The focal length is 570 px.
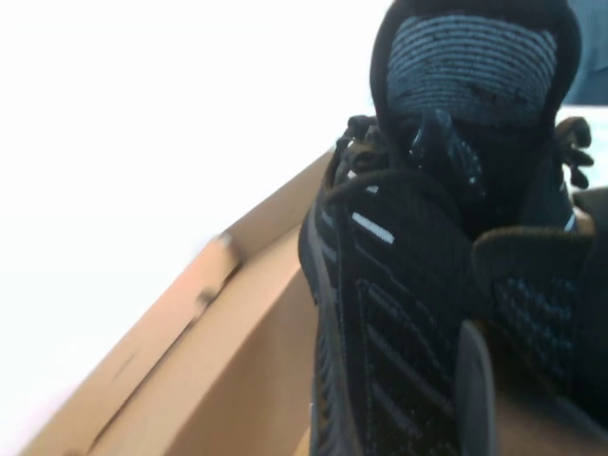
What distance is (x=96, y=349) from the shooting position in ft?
1.66

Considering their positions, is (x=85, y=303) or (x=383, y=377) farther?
(x=85, y=303)

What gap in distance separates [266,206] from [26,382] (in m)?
0.26

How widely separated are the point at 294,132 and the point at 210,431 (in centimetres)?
42.3

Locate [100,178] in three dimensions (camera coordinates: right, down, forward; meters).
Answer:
(-0.169, -0.049, 0.487)

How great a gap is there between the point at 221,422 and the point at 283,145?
0.39 metres

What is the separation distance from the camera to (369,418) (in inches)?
2.78

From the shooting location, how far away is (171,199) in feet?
1.82

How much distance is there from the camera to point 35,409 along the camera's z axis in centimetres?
46.6

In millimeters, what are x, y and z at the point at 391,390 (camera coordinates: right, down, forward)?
(13, 21, 79)

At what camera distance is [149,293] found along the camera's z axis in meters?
0.55

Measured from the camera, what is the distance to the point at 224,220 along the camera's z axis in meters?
0.62

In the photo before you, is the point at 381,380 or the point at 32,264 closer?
the point at 381,380

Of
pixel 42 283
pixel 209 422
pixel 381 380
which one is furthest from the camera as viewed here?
pixel 42 283

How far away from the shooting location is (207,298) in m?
0.55

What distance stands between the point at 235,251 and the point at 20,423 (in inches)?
9.55

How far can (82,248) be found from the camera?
483 mm

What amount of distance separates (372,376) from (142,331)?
1.489 ft

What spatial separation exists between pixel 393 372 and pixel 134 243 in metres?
0.47

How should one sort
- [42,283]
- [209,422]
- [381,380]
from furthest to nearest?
[42,283] > [209,422] > [381,380]

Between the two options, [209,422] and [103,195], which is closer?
[209,422]

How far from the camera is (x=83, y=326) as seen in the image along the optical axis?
495 millimetres

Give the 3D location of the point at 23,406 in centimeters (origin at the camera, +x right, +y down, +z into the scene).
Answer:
(-22.0, 13.5, 45.9)
